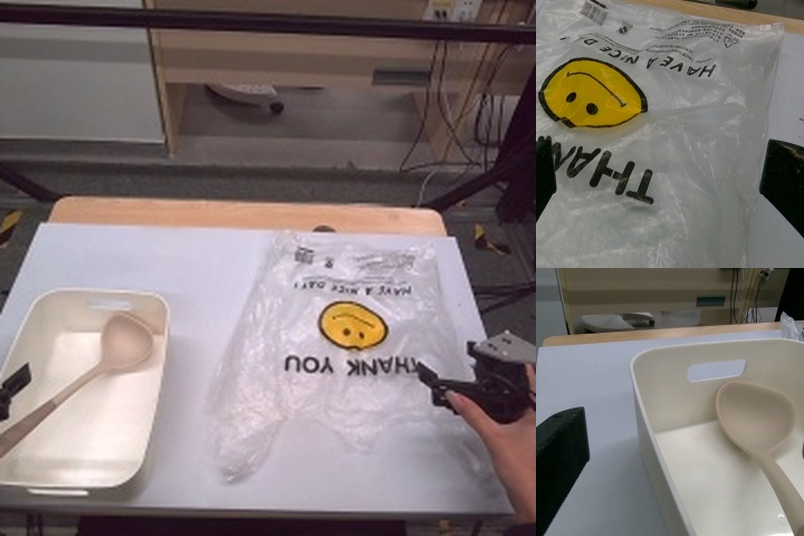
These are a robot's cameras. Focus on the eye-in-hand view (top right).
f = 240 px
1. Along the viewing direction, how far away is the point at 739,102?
25.0 centimeters
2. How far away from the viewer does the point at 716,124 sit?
23.0 centimeters
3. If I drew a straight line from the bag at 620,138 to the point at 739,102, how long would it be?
12.4 centimeters
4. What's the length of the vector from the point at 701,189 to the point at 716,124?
6.9 centimeters
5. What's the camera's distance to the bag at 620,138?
20.5 centimeters
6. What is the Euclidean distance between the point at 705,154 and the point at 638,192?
6.6 centimeters
